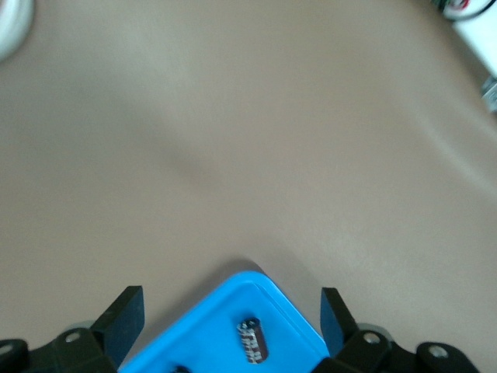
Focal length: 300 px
the capacitor at column 251, row 340 vert. offset from the tool axis, wrist cam:
Down by 14.3cm
the capacitor at column 251, row 340 left-right offset from the fingertips:
Right by 1.1cm
jaw tips to the capacitor at column 251, row 340 forward along the tool axis:
19.5cm
